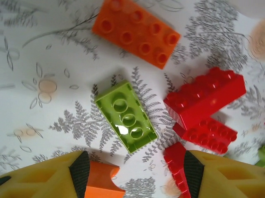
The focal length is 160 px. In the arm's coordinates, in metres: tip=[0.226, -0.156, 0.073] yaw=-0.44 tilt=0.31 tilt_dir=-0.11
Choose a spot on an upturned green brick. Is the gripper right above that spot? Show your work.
Upturned green brick: pixel (126, 116)
Where the gripper would land: (118, 119)
Gap right in the image ≈ 0.006 m
Gap up in the image ≈ 0.001 m
Image right, in the arm's axes = (cos(yaw), sin(yaw)) = (cos(-0.44), sin(-0.44)) = (0.905, -0.426)
Image up, in the arm's axes = (-sin(yaw), cos(yaw)) = (0.426, 0.905)
Move = gap right · image right + gap up · image up = 0.006 · (0.905, -0.426) + 0.001 · (0.426, 0.905) = (0.006, -0.002) m
Target = tip + move = (0.226, -0.156) + (0.006, -0.002) = (0.232, -0.158) m
Length of the move = √(0.006² + (-0.002)²) = 0.006 m
Lined up (within 0.02 m)? 0.006 < 0.02, so yes
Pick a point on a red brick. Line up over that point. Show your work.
Red brick: pixel (176, 165)
Where the gripper would land: (118, 119)
Gap right in the image ≈ 0.051 m
Gap up in the image ≈ -0.051 m
Image right, in the arm's axes = (cos(yaw), sin(yaw)) = (cos(-0.44), sin(-0.44)) = (0.905, -0.426)
Image up, in the arm's axes = (-sin(yaw), cos(yaw)) = (0.426, 0.905)
Move = gap right · image right + gap up · image up = 0.051 · (0.905, -0.426) + (-0.051) · (0.426, 0.905) = (0.024, -0.068) m
Target = tip + move = (0.226, -0.156) + (0.024, -0.068) = (0.250, -0.224) m
Length of the move = √(0.024² + (-0.068)²) = 0.072 m
Lined up before the move (within 0.02 m)? 0.072 ≥ 0.02, so no
